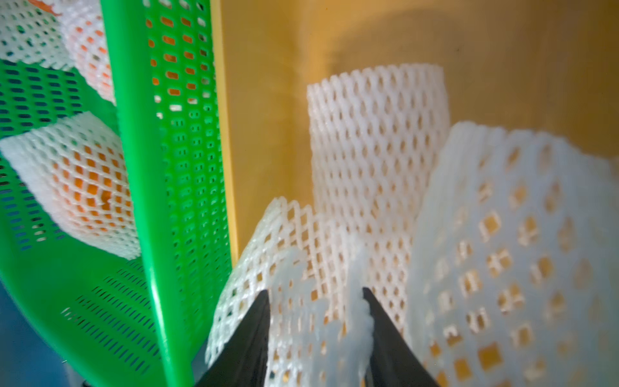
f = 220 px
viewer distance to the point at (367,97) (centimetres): 10.6
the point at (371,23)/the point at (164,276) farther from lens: point at (371,23)
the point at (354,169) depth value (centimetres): 11.6
